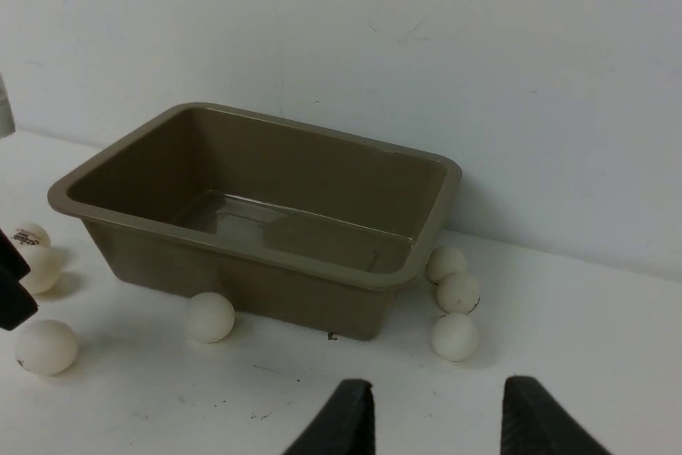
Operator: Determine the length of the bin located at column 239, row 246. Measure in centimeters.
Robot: 31.7 cm, roughly.
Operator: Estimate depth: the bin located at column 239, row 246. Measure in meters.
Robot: Maybe 0.480 m.
